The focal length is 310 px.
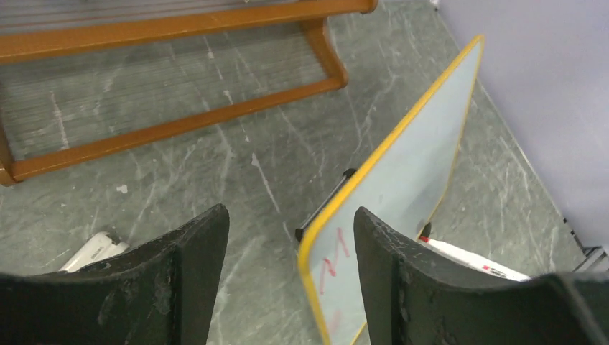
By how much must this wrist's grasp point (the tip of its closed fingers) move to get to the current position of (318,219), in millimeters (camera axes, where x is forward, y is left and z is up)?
(50, -16, -11)

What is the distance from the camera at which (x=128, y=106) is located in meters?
0.43

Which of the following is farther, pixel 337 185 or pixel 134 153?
pixel 337 185

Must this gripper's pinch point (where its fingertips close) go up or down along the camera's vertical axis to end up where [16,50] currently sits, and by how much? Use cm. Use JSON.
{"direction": "up", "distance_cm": 11.9}

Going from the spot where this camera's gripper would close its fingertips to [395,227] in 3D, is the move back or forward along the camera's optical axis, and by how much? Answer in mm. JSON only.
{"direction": "forward", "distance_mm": 203}

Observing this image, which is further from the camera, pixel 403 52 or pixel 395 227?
pixel 403 52

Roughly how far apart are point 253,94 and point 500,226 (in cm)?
53.0

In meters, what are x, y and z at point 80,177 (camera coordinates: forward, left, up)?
(0.378, 0.275, -0.004)

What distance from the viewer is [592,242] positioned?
27.27 inches

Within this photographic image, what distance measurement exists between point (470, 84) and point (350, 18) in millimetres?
362

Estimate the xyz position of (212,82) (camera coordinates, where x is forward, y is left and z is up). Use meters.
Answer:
(0.487, 0.143, 0.145)

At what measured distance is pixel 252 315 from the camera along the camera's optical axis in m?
0.39

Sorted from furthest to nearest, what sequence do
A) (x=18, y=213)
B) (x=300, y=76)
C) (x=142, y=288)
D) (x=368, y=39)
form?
(x=368, y=39) > (x=300, y=76) > (x=18, y=213) > (x=142, y=288)

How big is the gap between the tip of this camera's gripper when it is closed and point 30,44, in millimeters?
279

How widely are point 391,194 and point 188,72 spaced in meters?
0.37

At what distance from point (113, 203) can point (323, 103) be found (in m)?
0.36

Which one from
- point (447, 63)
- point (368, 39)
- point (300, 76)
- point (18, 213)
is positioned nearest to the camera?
point (18, 213)

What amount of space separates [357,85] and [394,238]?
0.54m

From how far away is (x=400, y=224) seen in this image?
364 millimetres

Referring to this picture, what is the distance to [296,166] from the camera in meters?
0.49

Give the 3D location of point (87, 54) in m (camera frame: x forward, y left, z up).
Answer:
(0.431, 0.304, 0.168)

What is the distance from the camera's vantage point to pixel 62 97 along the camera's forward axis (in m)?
0.40

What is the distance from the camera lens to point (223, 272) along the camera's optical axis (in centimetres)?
39.8

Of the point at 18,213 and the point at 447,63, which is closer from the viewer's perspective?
the point at 18,213

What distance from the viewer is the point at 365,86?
0.60 meters

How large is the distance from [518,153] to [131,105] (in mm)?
780

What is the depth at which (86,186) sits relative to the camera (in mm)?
377
